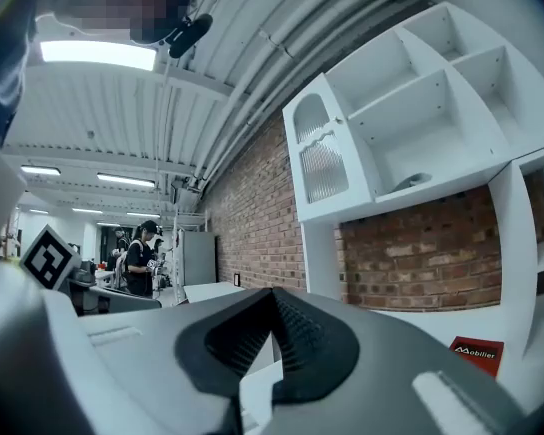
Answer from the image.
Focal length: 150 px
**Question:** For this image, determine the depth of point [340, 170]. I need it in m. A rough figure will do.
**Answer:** Point [340, 170] sits about 0.47 m away.

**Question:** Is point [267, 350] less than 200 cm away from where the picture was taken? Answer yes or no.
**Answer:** Yes

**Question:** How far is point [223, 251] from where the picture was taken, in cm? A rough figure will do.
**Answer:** Around 214 cm.

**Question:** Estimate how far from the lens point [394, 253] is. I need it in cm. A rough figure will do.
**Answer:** Around 54 cm.

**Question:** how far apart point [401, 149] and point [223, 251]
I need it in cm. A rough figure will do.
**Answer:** Around 223 cm.

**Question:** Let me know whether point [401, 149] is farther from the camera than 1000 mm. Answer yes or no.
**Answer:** No

